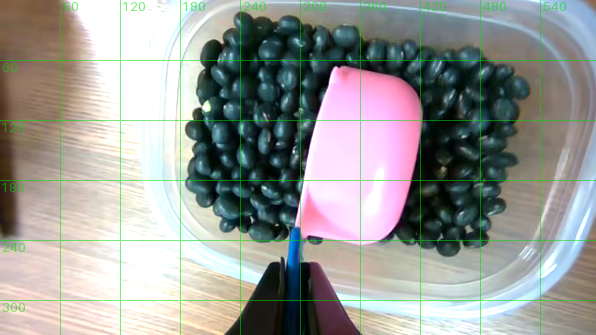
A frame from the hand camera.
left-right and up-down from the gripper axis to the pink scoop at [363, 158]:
right: 2.5 cm, up: 2.8 cm
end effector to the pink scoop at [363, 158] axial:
2.9 cm
